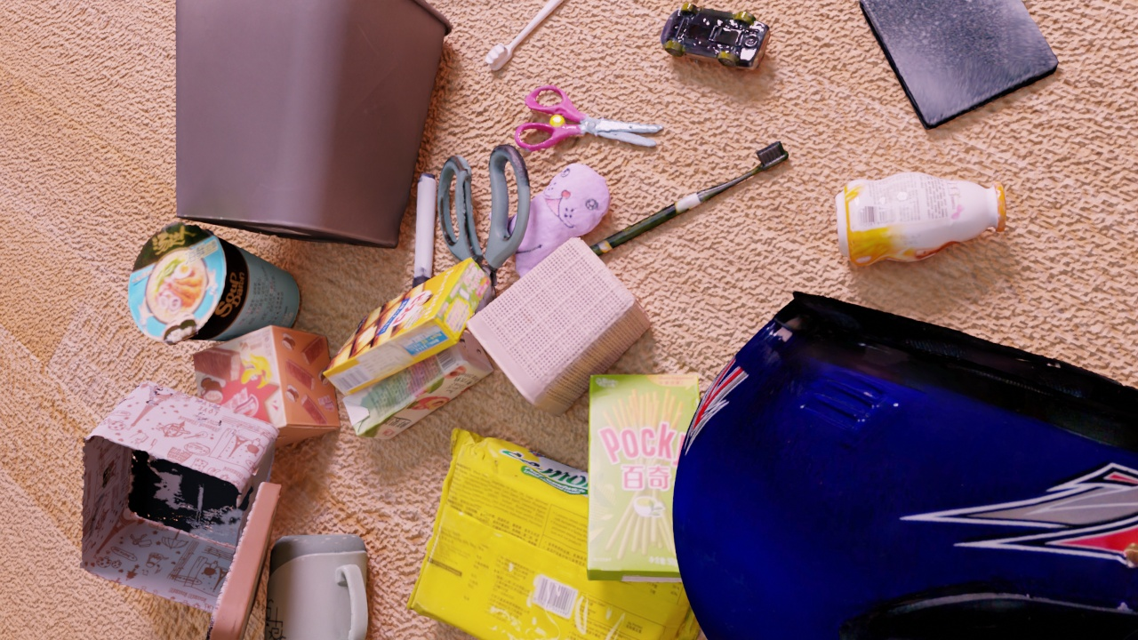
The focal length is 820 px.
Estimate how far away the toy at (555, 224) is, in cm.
69.4
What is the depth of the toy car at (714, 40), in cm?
66.7
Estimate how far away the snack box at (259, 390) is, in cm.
75.4
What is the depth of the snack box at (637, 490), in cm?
59.8
